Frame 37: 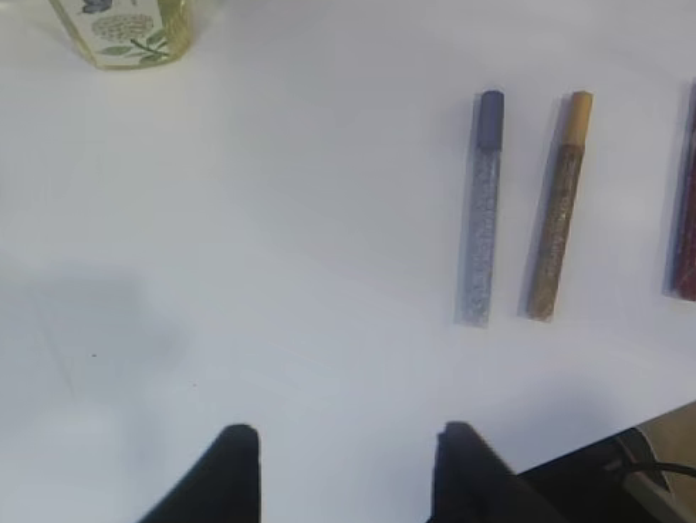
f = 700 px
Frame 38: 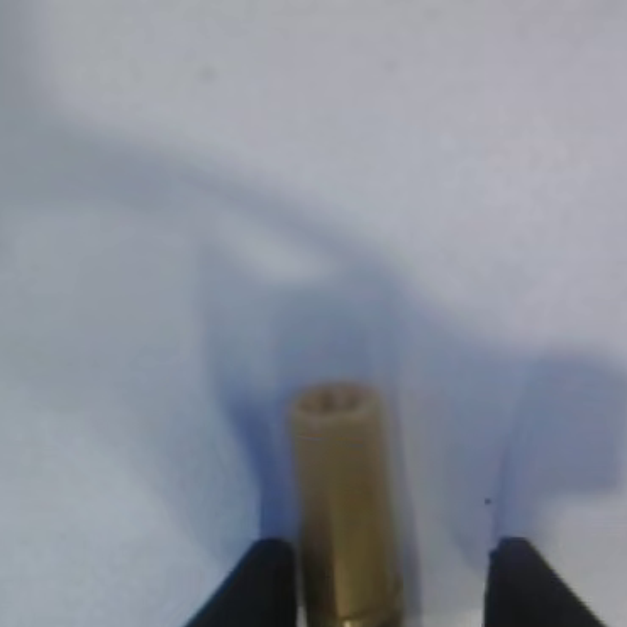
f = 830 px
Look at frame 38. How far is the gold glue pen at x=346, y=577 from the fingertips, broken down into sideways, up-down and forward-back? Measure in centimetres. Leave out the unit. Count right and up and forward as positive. [-0.6, 0.8, -0.6]
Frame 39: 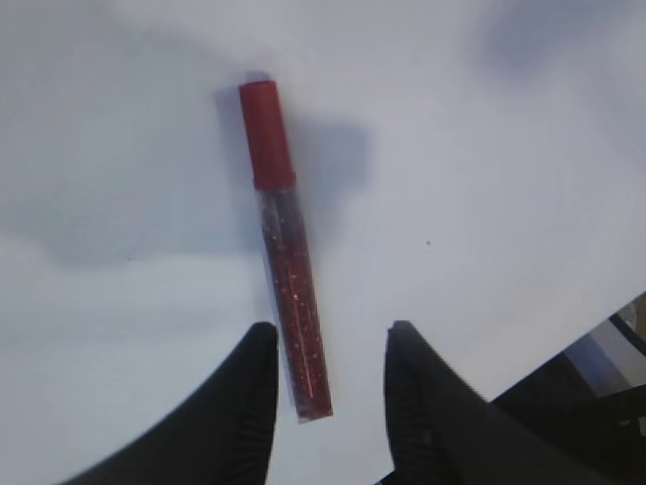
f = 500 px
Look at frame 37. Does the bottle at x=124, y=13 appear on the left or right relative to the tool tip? left
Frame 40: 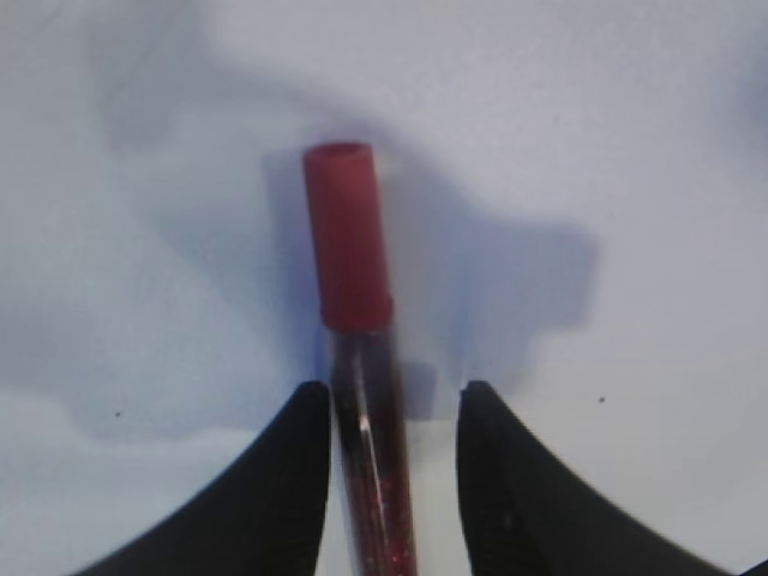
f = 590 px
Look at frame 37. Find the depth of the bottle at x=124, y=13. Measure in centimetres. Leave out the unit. 32.2
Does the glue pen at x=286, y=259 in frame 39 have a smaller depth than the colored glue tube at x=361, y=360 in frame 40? No
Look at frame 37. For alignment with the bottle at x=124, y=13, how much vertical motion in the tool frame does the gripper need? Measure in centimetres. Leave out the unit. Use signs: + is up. 7.4
